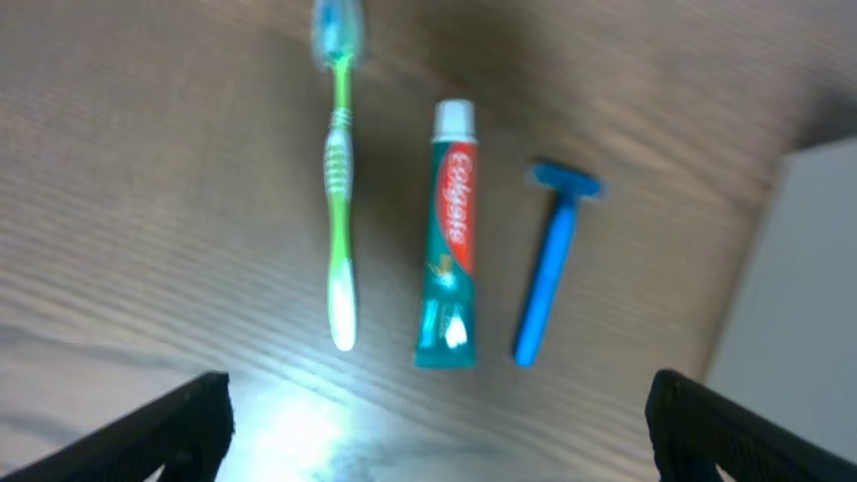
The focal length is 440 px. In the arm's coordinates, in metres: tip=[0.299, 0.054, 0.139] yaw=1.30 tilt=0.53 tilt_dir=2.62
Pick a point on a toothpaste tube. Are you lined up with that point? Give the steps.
Toothpaste tube: at (447, 328)
Going straight down, the gripper lands at: (390, 317)
Gap right in the picture ≈ 0.030 m
Gap up in the picture ≈ -0.005 m
Picture right, in the arm's axes = (cos(yaw), sin(yaw)) = (cos(1.30), sin(1.30)) = (0.267, 0.964)
Picture up, in the arm's axes = (-sin(yaw), cos(yaw)) = (-0.964, 0.267)
Move = gap right × picture right + gap up × picture up = 0.030 × (0.267, 0.964) + (-0.005) × (-0.964, 0.267) = (0.013, 0.028) m
Goal = tip + move = (0.299, 0.054) + (0.013, 0.028) = (0.312, 0.082) m
Length of the move = √(0.013² + 0.028²) = 0.031 m
Lined up (within 0.02 m)? 0.031 ≥ 0.02, so no
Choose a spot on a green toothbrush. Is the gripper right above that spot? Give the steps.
Green toothbrush: at (343, 19)
Going straight down, the gripper lands at: (390, 317)
Gap right in the picture ≈ -0.029 m
Gap up in the picture ≈ 0.161 m
Picture right, in the arm's axes = (cos(yaw), sin(yaw)) = (cos(1.30), sin(1.30)) = (0.267, 0.964)
Picture up, in the arm's axes = (-sin(yaw), cos(yaw)) = (-0.964, 0.267)
Move = gap right × picture right + gap up × picture up = -0.029 × (0.267, 0.964) + 0.161 × (-0.964, 0.267) = (-0.163, 0.015) m
Goal = tip + move = (0.299, 0.054) + (-0.163, 0.015) = (0.136, 0.069) m
Length of the move = √((-0.163)² + 0.015²) = 0.164 m
Lined up (within 0.02 m)? 0.164 ≥ 0.02, so no
